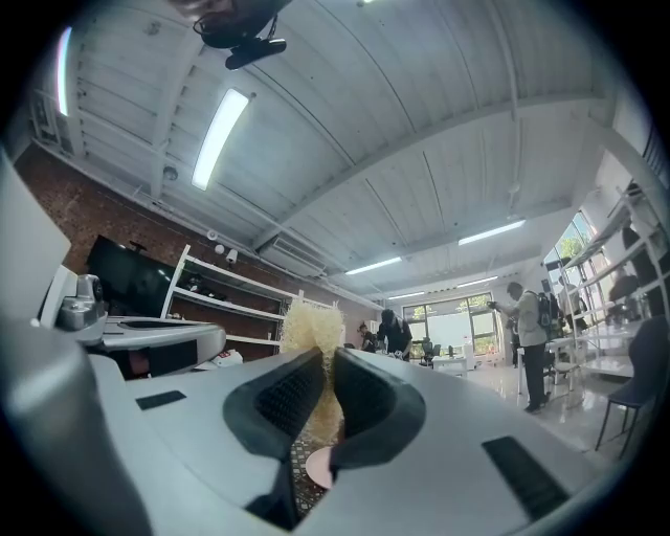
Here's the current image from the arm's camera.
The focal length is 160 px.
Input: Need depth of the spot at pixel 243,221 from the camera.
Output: ~248 centimeters.
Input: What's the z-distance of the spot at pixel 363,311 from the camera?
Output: ~586 centimeters.
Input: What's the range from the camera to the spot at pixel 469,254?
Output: ~295 centimeters.
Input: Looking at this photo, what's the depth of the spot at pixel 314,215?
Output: ~235 centimeters.
